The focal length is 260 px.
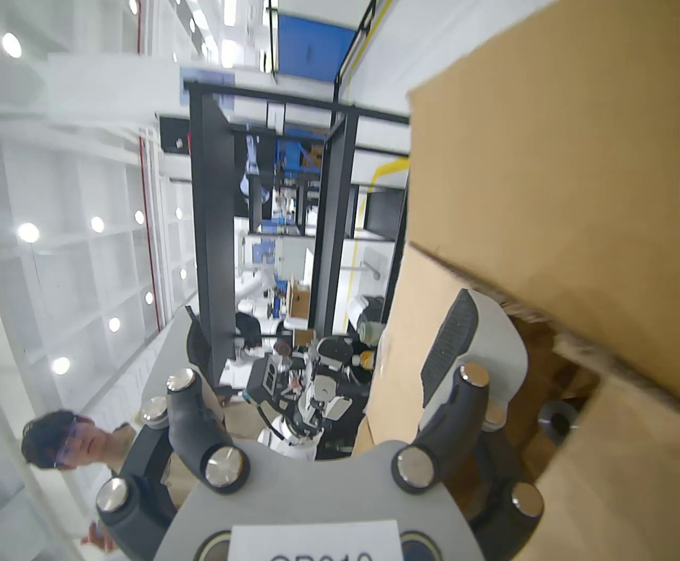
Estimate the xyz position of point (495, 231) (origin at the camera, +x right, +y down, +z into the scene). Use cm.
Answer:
(8.1, -2.4, 12.8)

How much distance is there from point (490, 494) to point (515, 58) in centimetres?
15.7

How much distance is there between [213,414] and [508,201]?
14.5 centimetres

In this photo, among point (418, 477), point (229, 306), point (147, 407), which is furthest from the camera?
point (229, 306)

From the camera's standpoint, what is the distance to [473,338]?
3.07 inches

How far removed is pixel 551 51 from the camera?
0.272 ft

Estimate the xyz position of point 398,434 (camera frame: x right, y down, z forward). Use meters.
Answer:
(0.061, 0.151, 0.248)

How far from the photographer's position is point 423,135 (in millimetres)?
183

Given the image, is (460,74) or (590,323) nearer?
(590,323)

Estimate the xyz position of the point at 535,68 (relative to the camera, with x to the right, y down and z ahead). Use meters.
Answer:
(0.077, -0.081, 0.091)

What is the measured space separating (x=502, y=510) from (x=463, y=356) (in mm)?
38

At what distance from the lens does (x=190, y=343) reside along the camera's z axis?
0.309 ft

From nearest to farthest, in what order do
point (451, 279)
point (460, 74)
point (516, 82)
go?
1. point (516, 82)
2. point (460, 74)
3. point (451, 279)

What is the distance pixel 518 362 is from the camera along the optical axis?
0.253 feet

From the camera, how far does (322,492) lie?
0.054 meters

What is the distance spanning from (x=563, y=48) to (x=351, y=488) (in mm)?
148

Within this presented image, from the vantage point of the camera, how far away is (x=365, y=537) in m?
0.046

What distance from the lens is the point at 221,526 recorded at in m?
0.048

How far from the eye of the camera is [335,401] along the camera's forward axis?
0.330 metres

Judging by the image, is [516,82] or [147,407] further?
[516,82]

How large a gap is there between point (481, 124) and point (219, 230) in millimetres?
701

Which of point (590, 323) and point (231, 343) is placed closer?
point (590, 323)

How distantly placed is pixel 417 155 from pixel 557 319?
14.8cm
